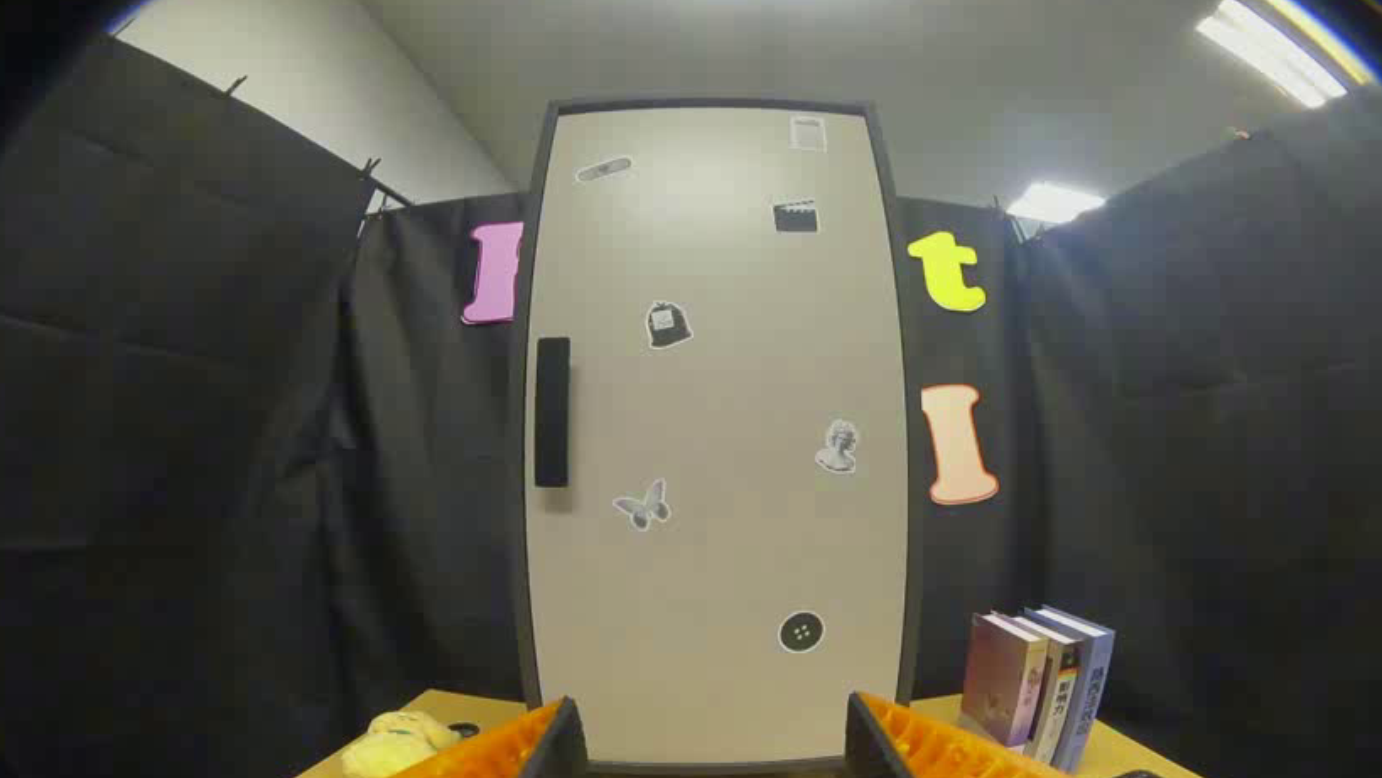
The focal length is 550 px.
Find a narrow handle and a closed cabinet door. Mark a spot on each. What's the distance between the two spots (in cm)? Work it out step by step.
Narrow handle: pixel (550, 412), depth ≈ 44.1 cm
Closed cabinet door: pixel (716, 434), depth ≈ 45.8 cm
Difference across the image ≈ 13.9 cm
Depth difference = 45.8 − 44.1 = 1.7 cm
Distance = √(difference across the image² + depth difference²) = √(13.9² + 1.7²) = 14.0 cm
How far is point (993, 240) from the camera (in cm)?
126.1
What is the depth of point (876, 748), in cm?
12.1
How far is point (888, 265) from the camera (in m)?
0.470
